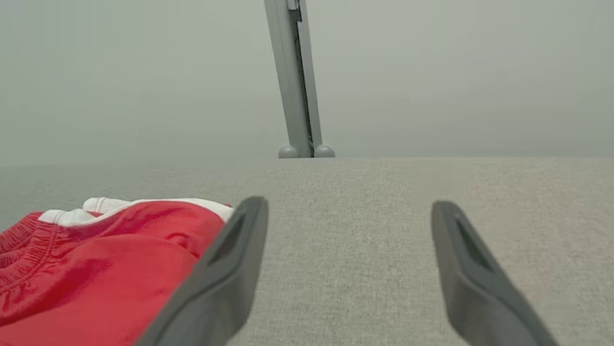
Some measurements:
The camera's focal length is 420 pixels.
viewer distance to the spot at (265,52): 72.0cm
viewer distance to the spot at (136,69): 78.7cm
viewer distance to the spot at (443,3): 61.3cm
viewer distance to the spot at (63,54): 80.4cm
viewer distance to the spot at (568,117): 64.7cm
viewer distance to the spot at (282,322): 27.2cm
